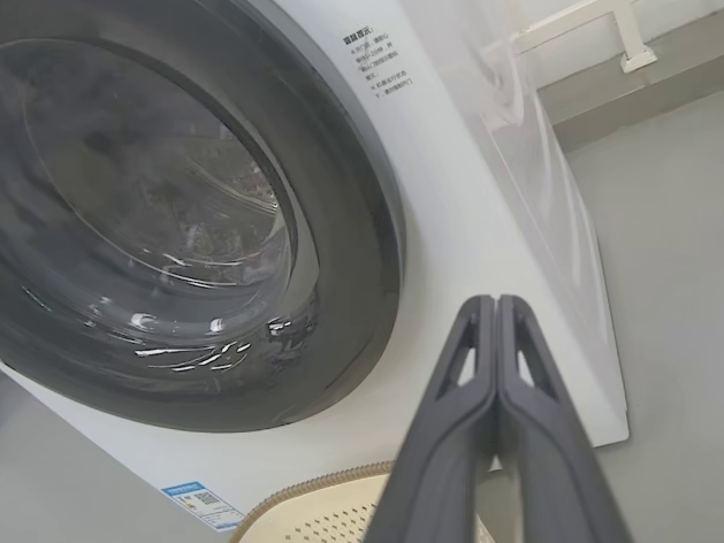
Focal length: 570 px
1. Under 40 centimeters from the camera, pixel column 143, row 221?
Nope
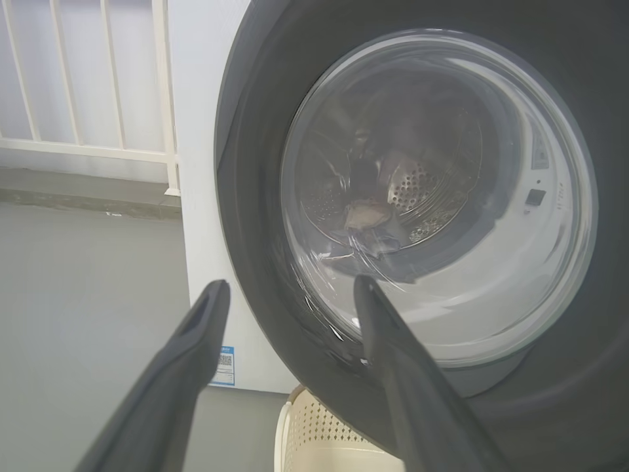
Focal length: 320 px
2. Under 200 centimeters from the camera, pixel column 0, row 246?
Yep
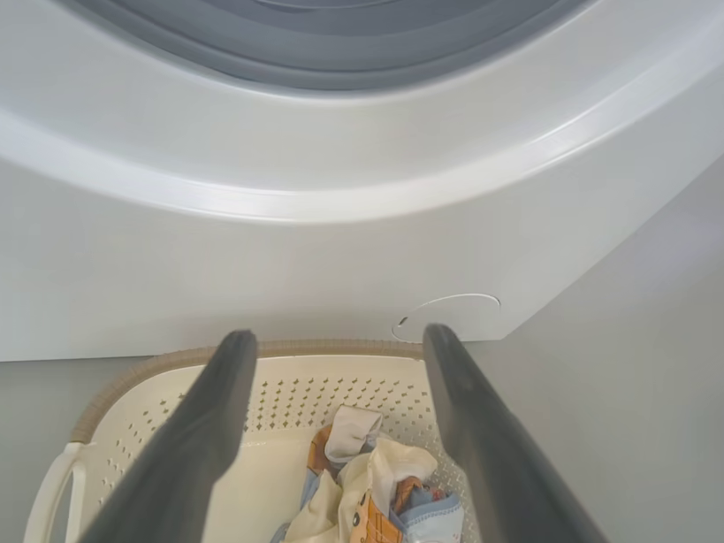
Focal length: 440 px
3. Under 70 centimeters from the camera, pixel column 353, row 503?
Yep
